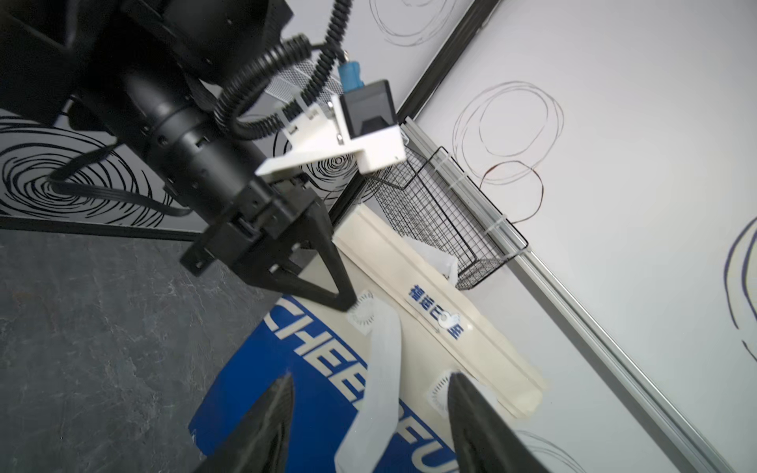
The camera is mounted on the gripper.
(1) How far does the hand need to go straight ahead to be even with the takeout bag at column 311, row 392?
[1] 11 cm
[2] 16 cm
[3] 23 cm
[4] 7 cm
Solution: 4
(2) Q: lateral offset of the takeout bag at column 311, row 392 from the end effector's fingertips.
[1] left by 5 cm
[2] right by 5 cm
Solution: 1
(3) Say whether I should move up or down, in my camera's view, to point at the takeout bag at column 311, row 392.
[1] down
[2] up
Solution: 1
